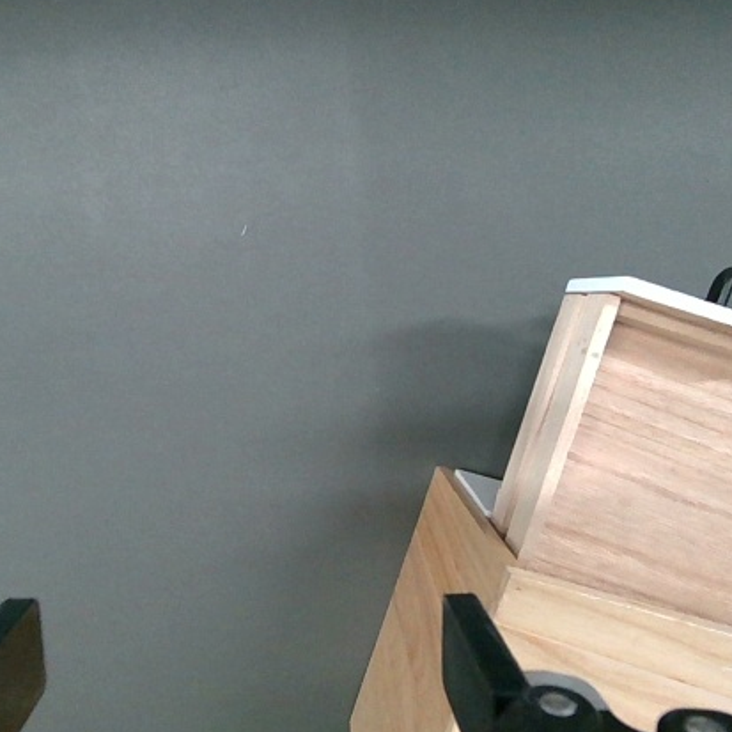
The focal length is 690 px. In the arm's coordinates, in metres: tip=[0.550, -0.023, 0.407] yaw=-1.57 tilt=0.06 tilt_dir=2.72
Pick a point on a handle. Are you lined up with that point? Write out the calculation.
Handle: at (727, 280)
Going straight down, the gripper lands at: (289, 384)
Error right in the image: about 0.271 m
Error up in the image: about 0.081 m
Image right, in the arm's axes = (cos(yaw), sin(yaw)) = (cos(-1.57), sin(-1.57)) = (0.001, -1.000)
Image up, in the arm's axes = (-sin(yaw), cos(yaw)) = (1.000, 0.001)
Move = error right * image right + error up * image up = 0.271 * (0.001, -1.000) + 0.081 * (1.000, 0.001) = (0.081, -0.271) m
Target = tip + move = (0.550, -0.023) + (0.081, -0.271) = (0.631, -0.294) m
Length of the move = sqrt(0.081^2 + (-0.271)^2) = 0.283 m
Lined up (within 0.02 m)? 0.283 >= 0.02, so no
